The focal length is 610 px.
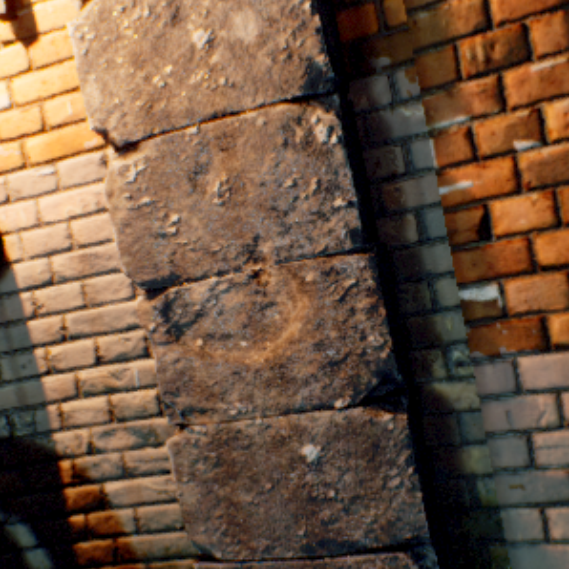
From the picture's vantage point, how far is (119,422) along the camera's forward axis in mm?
1964

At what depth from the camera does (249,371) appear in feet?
5.23

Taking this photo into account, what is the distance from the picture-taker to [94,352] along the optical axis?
1960 millimetres

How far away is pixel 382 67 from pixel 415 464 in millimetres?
1009

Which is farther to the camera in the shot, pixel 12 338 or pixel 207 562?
pixel 12 338

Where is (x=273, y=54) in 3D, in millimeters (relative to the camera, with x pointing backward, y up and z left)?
(-1468, 553, 21)

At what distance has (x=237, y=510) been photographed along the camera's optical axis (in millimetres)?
1657

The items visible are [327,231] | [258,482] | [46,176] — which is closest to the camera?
[327,231]

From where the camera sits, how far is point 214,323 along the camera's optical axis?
161 cm

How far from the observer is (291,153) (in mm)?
1483

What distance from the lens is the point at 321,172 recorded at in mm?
1463

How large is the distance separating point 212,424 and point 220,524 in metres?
0.28

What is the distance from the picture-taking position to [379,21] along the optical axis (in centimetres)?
155

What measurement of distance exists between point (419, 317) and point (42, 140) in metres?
1.25

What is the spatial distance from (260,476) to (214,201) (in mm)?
726

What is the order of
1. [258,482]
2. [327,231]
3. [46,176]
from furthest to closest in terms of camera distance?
[46,176], [258,482], [327,231]

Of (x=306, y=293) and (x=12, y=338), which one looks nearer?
(x=306, y=293)

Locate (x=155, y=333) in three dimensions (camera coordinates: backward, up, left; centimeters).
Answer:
(-167, -13, 34)

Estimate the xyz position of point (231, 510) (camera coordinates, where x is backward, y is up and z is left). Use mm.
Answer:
(-1662, -606, 135)

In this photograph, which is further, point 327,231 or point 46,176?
point 46,176

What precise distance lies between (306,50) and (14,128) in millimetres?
1018

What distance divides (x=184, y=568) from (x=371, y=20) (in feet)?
5.60

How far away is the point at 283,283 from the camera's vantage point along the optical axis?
1.53m
